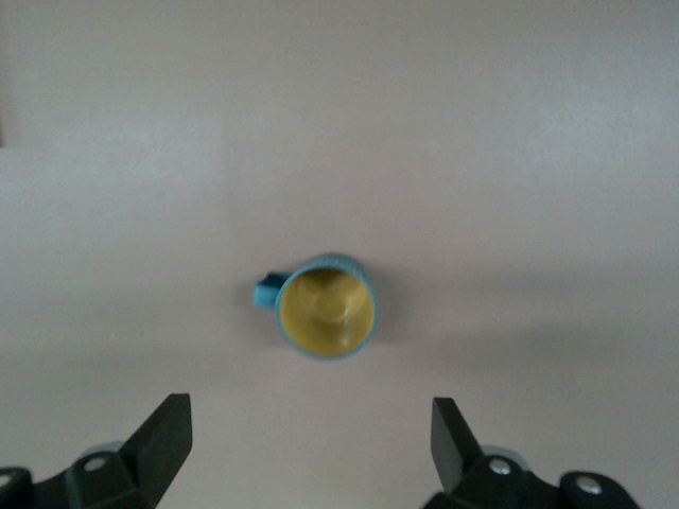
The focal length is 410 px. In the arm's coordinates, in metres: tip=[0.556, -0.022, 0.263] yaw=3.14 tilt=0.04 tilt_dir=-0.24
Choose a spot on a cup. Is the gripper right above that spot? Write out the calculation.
Cup: at (324, 302)
Spot straight below the gripper: (338, 286)
Gap right in the picture ≈ -0.015 m
Gap up in the picture ≈ -0.017 m
Picture right, in the arm's axes = (cos(yaw), sin(yaw)) = (cos(3.14), sin(3.14)) = (-1.000, 0.002)
Picture up, in the arm's axes = (-sin(yaw), cos(yaw)) = (-0.002, -1.000)
Move = gap right × picture right + gap up × picture up = -0.015 × (-1.000, 0.002) + (-0.017) × (-0.002, -1.000) = (0.015, 0.017) m
Target = tip + move = (0.556, -0.022) + (0.015, 0.017) = (0.571, -0.005) m
Length of the move = √(0.015² + 0.017²) = 0.023 m
Lined up (within 0.02 m)? 0.023 ≥ 0.02, so no
